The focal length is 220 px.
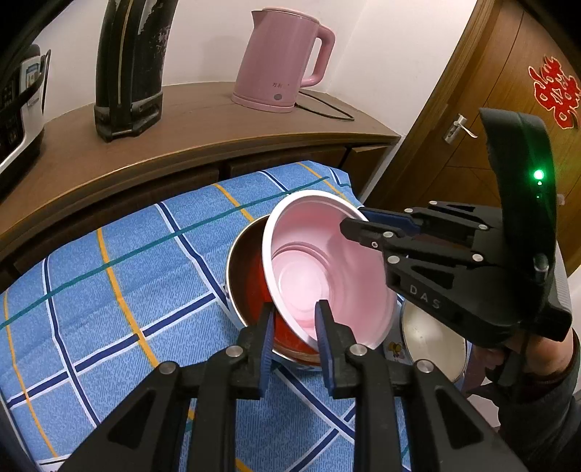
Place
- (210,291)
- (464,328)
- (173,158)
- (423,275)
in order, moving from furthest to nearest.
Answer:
(173,158) → (210,291) → (423,275) → (464,328)

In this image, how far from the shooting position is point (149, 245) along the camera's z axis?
0.608ft

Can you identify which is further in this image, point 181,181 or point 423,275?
point 181,181

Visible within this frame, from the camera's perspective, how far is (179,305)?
16.6cm

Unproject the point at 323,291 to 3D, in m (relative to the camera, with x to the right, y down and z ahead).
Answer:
(0.026, 0.036, 0.187)

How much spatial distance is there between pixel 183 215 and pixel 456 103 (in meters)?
1.05

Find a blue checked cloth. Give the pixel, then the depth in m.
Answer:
[109,291], 0.145 m

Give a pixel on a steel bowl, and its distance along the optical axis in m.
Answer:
(247, 276), 0.141 m

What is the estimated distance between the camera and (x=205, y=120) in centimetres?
29.0

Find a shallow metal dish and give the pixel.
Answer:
(432, 341)

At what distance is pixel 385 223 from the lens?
167 mm

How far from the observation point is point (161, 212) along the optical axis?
0.703 ft

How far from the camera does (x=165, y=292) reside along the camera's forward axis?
16.7 centimetres

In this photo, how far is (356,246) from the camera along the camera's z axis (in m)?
0.18

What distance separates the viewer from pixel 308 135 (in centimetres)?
36.5

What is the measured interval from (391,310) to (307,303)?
0.07 m

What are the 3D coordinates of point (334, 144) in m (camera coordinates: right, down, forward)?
(0.094, -0.236, 0.454)

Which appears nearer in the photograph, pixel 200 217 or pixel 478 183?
pixel 200 217

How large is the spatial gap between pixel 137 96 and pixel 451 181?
1064mm

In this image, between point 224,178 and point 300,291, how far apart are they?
0.724ft
